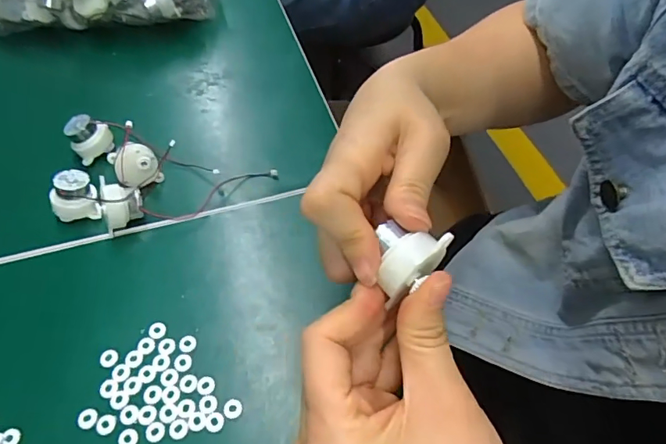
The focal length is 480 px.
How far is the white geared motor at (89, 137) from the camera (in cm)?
39.0
